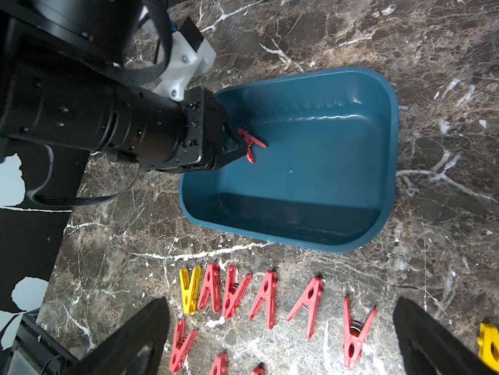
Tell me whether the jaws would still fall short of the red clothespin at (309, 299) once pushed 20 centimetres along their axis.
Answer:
no
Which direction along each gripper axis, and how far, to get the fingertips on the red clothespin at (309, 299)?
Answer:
The gripper should go 2.9 centimetres to the right, 12.5 centimetres down and 9.8 centimetres forward.
